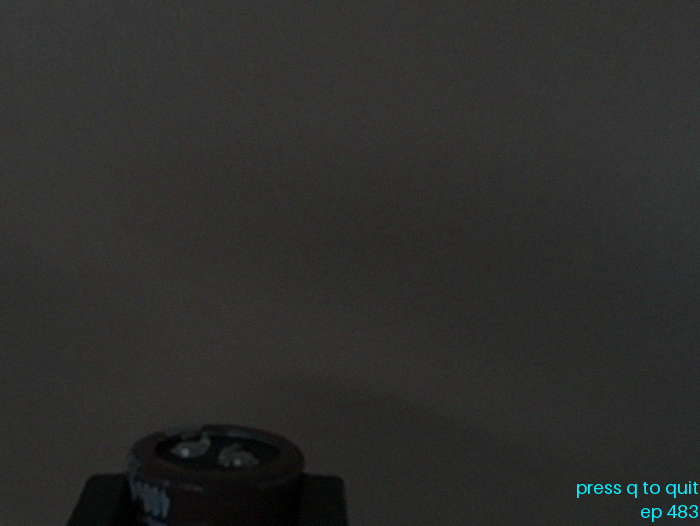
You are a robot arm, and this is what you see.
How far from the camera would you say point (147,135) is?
0.223 meters
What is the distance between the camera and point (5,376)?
0.232 meters
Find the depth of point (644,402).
0.247 meters
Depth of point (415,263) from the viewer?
0.235 meters
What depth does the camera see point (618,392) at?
0.246 meters
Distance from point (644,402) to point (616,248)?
0.042 meters
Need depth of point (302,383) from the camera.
0.239 meters
